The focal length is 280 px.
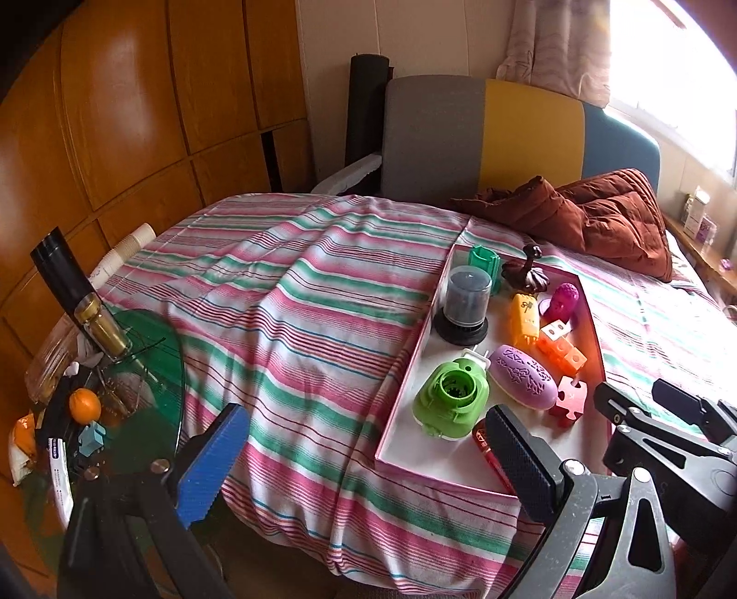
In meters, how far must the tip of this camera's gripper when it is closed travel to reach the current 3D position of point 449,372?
0.099

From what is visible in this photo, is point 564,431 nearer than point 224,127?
Yes

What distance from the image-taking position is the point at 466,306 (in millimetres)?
251

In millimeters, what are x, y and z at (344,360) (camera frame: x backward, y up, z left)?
(-277, -38, 21)

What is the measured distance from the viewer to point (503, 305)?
0.310m

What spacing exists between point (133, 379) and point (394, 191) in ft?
3.430

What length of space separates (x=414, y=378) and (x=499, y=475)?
4.51 inches

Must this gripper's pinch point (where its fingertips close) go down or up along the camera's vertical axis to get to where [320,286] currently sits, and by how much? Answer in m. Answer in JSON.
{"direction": "up", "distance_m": 0.081}

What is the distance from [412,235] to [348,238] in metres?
0.106

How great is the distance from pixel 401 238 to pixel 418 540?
0.407 m

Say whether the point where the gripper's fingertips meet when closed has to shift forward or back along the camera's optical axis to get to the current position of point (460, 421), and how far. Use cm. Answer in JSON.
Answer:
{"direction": "forward", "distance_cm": 5.2}

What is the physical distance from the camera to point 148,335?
1.064 ft

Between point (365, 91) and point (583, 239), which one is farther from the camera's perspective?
point (365, 91)

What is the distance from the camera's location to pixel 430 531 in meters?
0.157

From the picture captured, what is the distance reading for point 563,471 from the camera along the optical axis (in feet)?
0.198

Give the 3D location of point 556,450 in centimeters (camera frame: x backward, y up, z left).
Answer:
(-18.1, -10.9, -16.2)

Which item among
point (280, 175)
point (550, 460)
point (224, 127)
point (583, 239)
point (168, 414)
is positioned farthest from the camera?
point (280, 175)

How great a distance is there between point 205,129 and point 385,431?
107.3 cm

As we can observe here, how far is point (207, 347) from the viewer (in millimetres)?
284

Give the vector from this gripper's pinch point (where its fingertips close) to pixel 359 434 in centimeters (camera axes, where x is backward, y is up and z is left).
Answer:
(-8.7, -5.7, 0.5)

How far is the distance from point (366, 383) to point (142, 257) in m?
0.657

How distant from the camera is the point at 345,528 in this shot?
0.164m

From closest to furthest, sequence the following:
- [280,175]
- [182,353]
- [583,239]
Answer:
[182,353]
[583,239]
[280,175]

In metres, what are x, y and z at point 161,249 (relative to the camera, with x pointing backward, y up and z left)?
(-0.541, 0.178, 0.497)

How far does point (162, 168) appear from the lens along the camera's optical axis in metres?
0.613

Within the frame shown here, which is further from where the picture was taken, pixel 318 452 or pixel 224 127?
pixel 224 127

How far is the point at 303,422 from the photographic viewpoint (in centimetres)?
22.4
